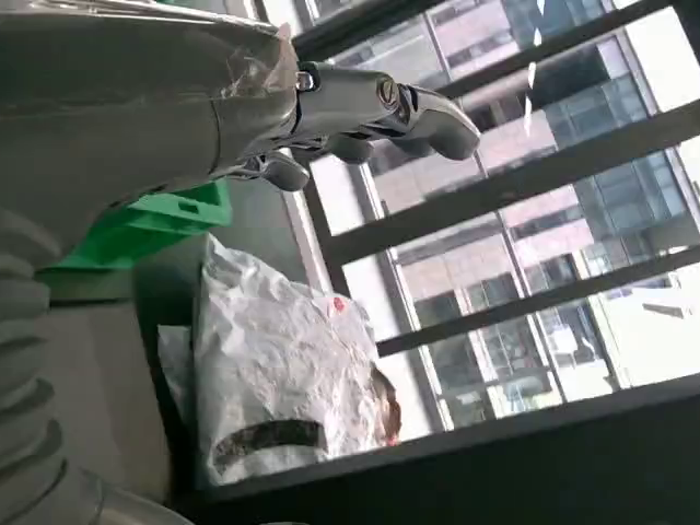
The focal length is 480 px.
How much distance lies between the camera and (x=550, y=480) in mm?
227

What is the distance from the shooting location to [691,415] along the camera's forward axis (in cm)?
20.8

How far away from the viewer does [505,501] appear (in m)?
0.23

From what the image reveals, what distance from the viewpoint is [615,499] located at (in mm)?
216

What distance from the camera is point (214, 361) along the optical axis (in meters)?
0.39

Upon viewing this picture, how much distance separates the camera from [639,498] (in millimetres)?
213

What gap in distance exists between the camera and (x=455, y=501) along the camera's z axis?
0.792 ft

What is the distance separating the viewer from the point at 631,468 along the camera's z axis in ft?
0.70

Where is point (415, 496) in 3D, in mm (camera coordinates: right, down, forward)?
(34, 123, 249)

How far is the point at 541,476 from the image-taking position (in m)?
0.23
